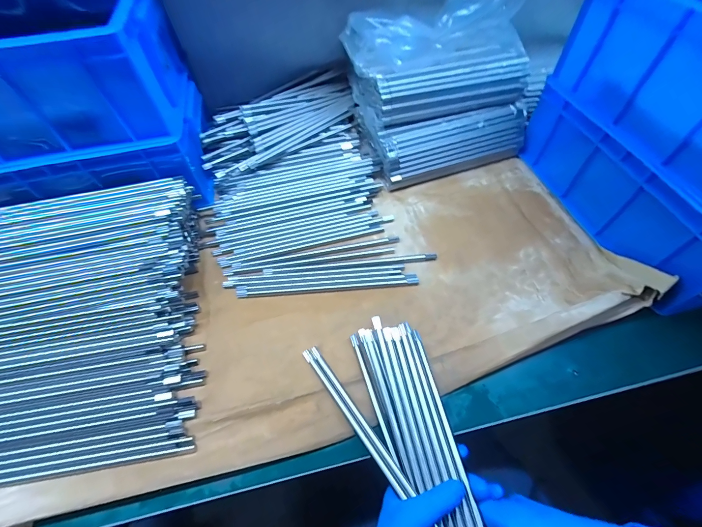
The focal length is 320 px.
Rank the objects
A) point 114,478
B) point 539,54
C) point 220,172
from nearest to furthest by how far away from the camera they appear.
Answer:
point 114,478, point 220,172, point 539,54

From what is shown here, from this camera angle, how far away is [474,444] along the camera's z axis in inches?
17.16

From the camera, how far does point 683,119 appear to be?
322 millimetres

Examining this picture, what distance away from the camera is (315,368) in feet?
1.16

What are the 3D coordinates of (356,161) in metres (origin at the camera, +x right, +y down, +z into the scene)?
(0.009, -0.169, 0.522)

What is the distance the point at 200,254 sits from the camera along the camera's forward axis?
45.6 centimetres

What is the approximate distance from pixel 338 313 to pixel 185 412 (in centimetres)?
19.5

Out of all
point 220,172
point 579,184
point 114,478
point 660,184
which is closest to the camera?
point 114,478

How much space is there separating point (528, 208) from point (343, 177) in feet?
0.95

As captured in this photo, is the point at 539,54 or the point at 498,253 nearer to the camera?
the point at 498,253

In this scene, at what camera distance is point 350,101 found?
577mm

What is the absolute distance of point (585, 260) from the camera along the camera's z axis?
426 mm

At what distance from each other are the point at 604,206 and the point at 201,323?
0.55 m

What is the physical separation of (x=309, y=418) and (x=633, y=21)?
21.55 inches

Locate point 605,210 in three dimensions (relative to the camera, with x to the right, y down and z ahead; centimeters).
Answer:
(34.5, -7.2, 42.9)

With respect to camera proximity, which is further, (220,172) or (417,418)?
(220,172)

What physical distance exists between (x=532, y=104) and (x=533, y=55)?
202 mm

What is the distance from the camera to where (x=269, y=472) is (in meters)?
0.31

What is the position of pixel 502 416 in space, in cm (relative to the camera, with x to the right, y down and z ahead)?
(15.7, 15.9, 32.8)

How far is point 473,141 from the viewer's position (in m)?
0.50

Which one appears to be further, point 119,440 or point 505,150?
point 505,150

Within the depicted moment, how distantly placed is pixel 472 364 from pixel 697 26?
1.243 feet

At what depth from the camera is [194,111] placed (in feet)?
1.60
